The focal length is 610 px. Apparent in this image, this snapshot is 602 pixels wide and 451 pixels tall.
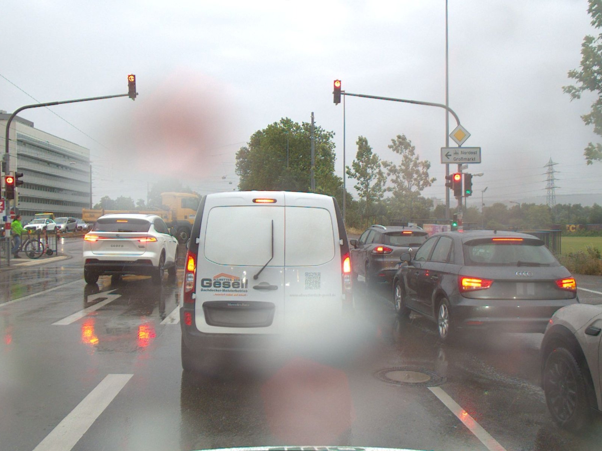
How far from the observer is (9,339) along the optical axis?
22.1 meters

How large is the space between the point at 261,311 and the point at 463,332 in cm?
300

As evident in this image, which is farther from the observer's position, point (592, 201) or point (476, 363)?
point (592, 201)

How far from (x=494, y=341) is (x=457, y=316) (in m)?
0.50

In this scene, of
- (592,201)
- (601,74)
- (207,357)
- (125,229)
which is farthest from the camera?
(592,201)

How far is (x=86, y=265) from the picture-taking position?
14.0 metres

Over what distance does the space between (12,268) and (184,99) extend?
15.8 meters

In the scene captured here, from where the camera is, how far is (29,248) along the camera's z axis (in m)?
23.0

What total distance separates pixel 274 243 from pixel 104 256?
9.25m

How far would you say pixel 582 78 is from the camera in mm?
17378

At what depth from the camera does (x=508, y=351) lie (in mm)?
7257

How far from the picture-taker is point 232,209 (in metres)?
5.82

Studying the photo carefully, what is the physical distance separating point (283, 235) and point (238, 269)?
52cm

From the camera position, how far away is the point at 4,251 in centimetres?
1933

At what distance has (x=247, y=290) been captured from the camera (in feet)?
18.8

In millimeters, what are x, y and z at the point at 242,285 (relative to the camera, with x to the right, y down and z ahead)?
(-551, 542, 5743)

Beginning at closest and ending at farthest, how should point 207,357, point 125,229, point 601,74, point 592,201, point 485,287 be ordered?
1. point 207,357
2. point 485,287
3. point 125,229
4. point 601,74
5. point 592,201

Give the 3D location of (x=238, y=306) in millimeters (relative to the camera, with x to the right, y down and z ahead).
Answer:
(-592, 728, 5725)

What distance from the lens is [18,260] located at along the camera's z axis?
2225cm

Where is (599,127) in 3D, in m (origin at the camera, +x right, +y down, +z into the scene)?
(8.54, -2.68, 17.58)

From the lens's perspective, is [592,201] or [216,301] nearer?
[216,301]

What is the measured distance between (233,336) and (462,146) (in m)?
19.4

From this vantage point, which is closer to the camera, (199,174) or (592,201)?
(199,174)
